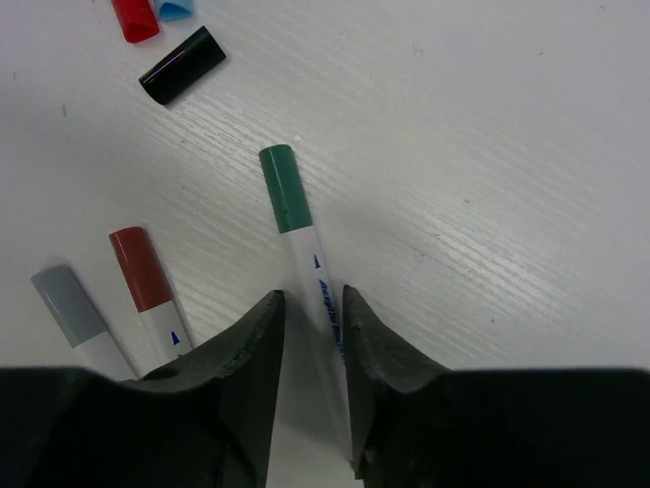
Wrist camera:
Of pixel (272, 94) and pixel (238, 409), which has the smaller depth? Answer: pixel (238, 409)
How far away does pixel (512, 263) sit from the point where this was shot? Answer: Looks like 5.9 in.
Between pixel (9, 194) and pixel (7, 171), what's the distance? Answer: About 0.3 in, straight-line.
Tell me the distance between pixel (272, 94) and pixel (570, 250). Answer: Estimated: 4.9 in.
